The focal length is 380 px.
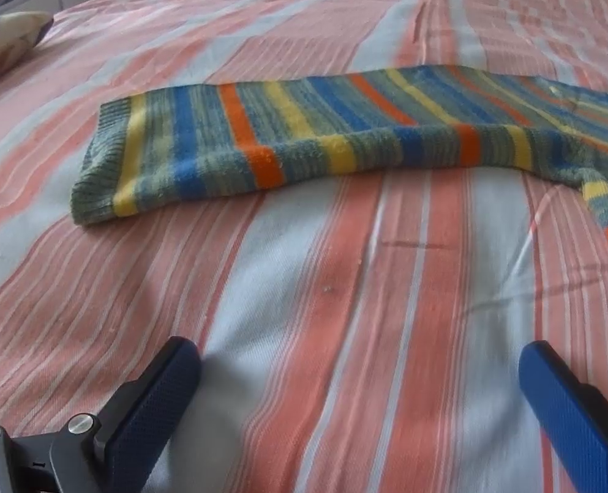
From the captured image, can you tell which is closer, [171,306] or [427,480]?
[427,480]

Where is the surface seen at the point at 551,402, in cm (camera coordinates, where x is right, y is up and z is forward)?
(5.6, -3.7, 6.8)

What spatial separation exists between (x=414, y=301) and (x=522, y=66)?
0.285m

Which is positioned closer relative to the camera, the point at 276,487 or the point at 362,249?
the point at 276,487

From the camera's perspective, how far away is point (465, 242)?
118mm

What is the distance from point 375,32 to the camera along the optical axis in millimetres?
276

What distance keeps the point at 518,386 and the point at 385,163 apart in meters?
0.095

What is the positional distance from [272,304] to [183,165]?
6.9 cm

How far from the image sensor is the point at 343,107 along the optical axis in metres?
0.181

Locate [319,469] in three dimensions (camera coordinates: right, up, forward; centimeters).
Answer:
(0.2, -4.9, 7.3)

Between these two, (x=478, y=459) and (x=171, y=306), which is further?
(x=171, y=306)

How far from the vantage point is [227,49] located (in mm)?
245

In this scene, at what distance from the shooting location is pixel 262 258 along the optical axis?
115 millimetres

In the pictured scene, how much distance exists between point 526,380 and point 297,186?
10.0cm

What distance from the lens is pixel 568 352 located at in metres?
0.086

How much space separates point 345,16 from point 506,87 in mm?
178

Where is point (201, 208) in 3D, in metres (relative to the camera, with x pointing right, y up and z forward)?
(-0.037, 0.013, 0.131)

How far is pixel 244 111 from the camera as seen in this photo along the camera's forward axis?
0.578 feet

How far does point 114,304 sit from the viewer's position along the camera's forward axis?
103 mm

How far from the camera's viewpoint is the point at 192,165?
5.38 inches

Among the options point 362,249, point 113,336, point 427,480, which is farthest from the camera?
point 362,249

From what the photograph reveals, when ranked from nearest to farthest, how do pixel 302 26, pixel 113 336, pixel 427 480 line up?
pixel 427 480
pixel 113 336
pixel 302 26
